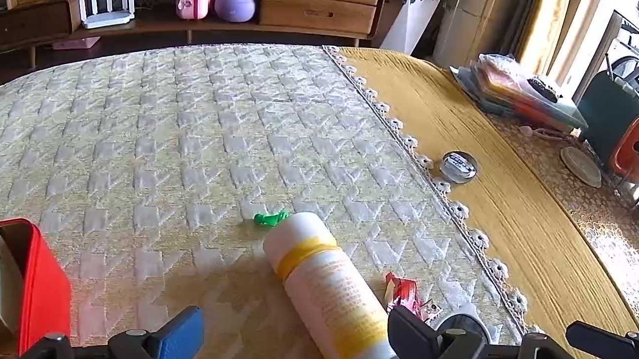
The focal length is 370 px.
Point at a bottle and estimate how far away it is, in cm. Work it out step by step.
Position in the image: (330, 295)
Opposite edges: (299, 317), (364, 280)
Apparent size = √((364 - 299)² + (317 - 280)²) = 75 px
True size ≈ 4.3 cm
Depth = focal length × true size / apparent size = 370 × 4.3 / 75 = 21.2 cm
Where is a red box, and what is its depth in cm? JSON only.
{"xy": [45, 285], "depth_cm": 18.0}
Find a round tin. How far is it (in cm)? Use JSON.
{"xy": [460, 166], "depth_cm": 35.3}
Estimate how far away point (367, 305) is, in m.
0.20
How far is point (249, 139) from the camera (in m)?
0.36
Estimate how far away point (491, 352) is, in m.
0.08
